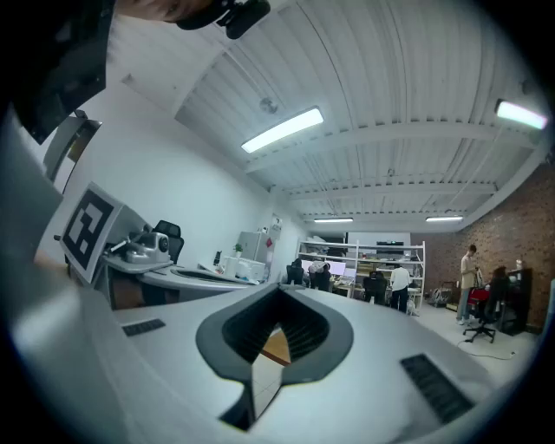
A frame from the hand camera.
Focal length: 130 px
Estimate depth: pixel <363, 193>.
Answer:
249 cm
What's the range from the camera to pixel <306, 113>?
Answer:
104 cm
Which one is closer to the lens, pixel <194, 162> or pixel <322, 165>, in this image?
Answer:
pixel <194, 162>
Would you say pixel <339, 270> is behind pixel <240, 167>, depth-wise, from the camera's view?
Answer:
yes
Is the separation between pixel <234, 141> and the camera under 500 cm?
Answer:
yes
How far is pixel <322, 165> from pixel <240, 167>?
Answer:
165 cm
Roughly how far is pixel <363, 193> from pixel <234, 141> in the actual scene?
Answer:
278 cm
